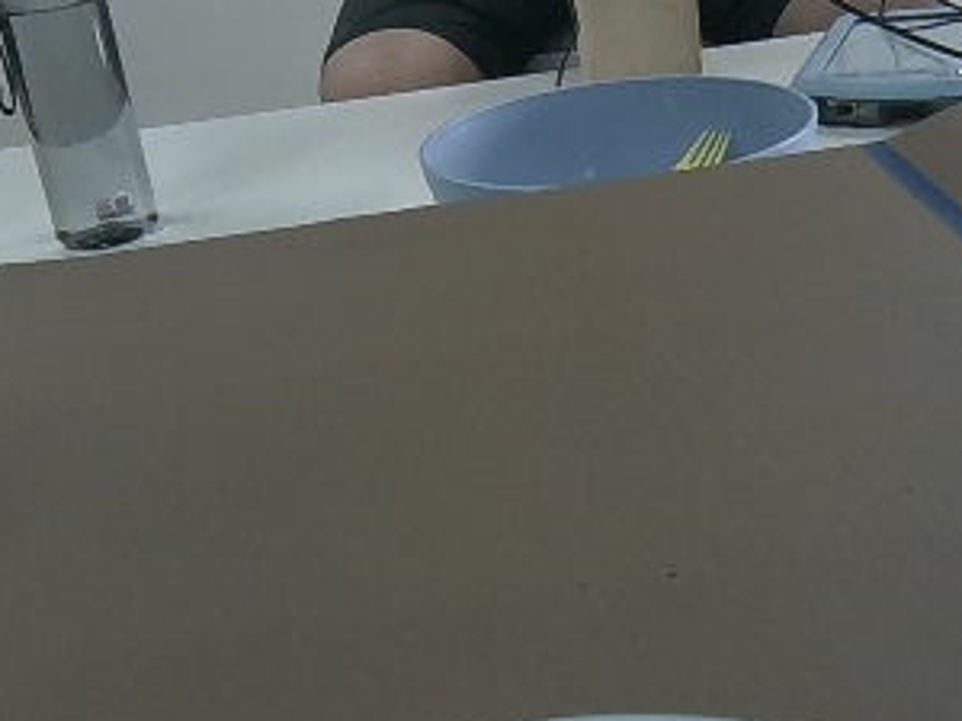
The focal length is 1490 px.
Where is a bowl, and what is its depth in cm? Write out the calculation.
Pixel: (582, 132)
Edges: (420, 158), (810, 100)
Apparent size = √((810 - 420)² + (158 - 100)²) = 394 px
Actual size ≈ 19.7 cm
Depth = focal length × actual size / apparent size = 1490 × 19.7 / 394 = 74.5 cm
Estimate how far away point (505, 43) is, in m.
1.395
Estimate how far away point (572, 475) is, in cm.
40.7
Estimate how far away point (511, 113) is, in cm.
80.3
